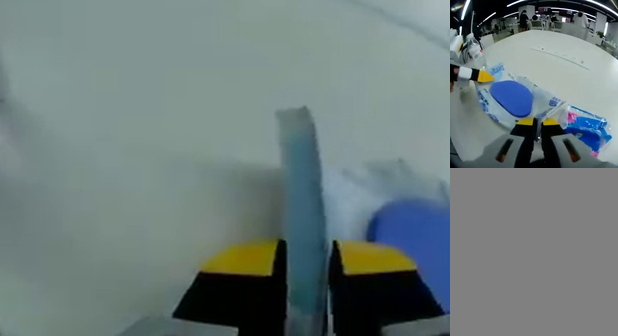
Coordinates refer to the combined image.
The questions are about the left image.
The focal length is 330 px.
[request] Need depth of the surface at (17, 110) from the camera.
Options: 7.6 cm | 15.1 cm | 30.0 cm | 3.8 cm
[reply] 15.1 cm
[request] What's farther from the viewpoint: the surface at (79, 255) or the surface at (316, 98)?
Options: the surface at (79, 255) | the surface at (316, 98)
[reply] the surface at (316, 98)
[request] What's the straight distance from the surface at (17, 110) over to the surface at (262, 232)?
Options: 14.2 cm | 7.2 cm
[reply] 14.2 cm
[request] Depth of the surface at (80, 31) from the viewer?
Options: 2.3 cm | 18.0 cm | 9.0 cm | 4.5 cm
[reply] 18.0 cm
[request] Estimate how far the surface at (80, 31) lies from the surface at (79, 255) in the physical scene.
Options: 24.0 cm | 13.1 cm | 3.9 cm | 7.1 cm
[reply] 13.1 cm
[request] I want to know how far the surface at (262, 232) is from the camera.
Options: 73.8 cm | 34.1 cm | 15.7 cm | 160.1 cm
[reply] 15.7 cm
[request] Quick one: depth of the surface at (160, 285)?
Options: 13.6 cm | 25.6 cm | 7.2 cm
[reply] 13.6 cm
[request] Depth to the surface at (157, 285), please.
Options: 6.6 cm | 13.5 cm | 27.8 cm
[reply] 13.5 cm
